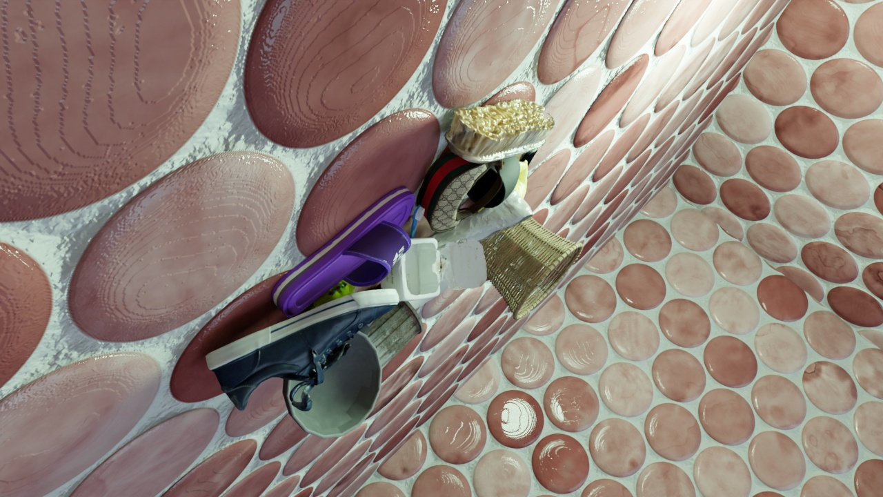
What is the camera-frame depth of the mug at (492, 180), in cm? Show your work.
Opposite edges: (517, 158), (470, 209)
Physical size across the view: about 12.7 cm
Size in the image = sqrt((517 - 470)^2 + (209 - 158)^2) = 69 px
Focal length: about 630 px
Depth = focal length * physical size / size in the image = 630 * 12.7 / 69 = 116.0 cm
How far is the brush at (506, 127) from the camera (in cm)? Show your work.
Opposite edges: (445, 139), (554, 121)
Physical size across the view: about 17.6 cm
Size in the image = sqrt((554 - 445)^2 + (139 - 121)^2) = 110 px
Depth = focal length * physical size / size in the image = 630 * 17.6 / 110 = 100.8 cm
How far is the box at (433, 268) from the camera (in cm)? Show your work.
Opposite edges: (379, 284), (482, 248)
Physical size across the view: about 18.9 cm
Size in the image = sqrt((482 - 379)^2 + (284 - 248)^2) = 109 px
Depth = focal length * physical size / size in the image = 630 * 18.9 / 109 = 109.2 cm
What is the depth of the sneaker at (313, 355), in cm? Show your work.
Opposite edges: (215, 376), (399, 300)
Physical size across the view: about 28.9 cm
Size in the image = sqrt((399 - 215)^2 + (376 - 300)^2) = 199 px
Depth = focal length * physical size / size in the image = 630 * 28.9 / 199 = 91.5 cm
